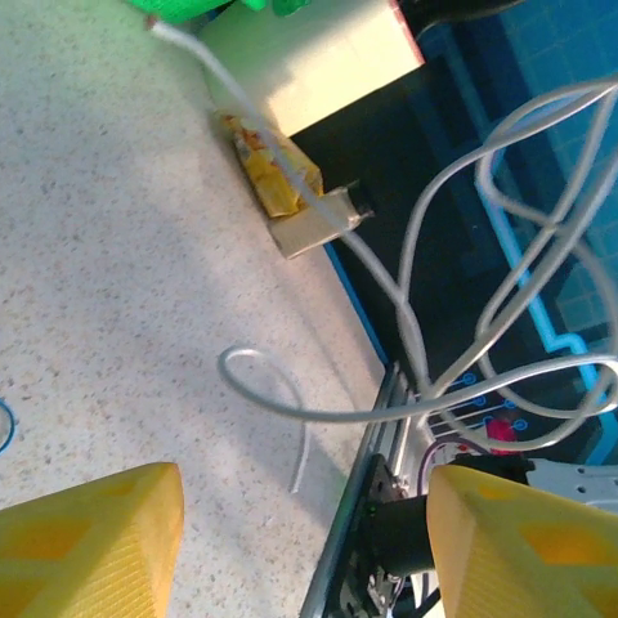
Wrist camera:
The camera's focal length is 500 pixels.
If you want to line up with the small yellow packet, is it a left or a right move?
Left
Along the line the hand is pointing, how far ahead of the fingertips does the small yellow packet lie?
About 425 millimetres
